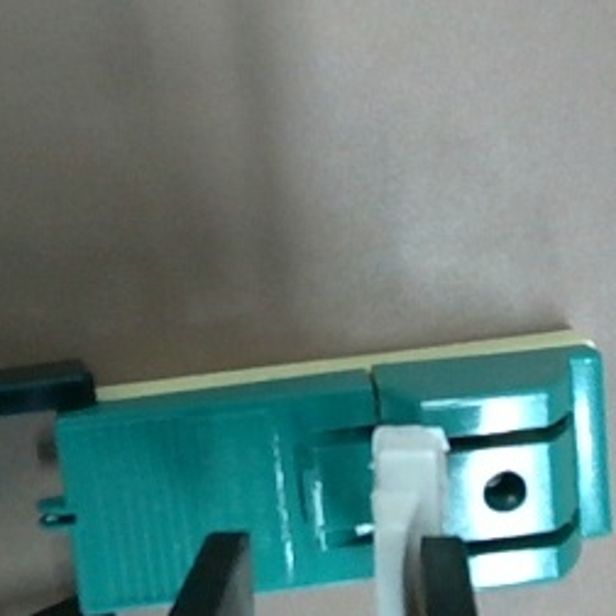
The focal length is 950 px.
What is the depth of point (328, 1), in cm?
22.4
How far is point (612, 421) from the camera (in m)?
0.241
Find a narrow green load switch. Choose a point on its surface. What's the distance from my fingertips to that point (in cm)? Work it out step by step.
Where the fingertips would meet: pixel (325, 611), depth ~ 16.4 cm
Narrow green load switch: pixel (177, 460), depth ~ 20.0 cm
Forward = object depth - fingertip depth = 20.0 - 16.4 = 3.6 cm
Right of the fingertips ~ -3.4 cm
Down from the fingertips ~ -1.9 cm
Distance = sqrt(forward**2 + right**2 + down**2) = sqrt(3.6**2 + (-3.4)**2 + (-1.9)**2) = 5.3 cm
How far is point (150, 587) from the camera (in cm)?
20.2
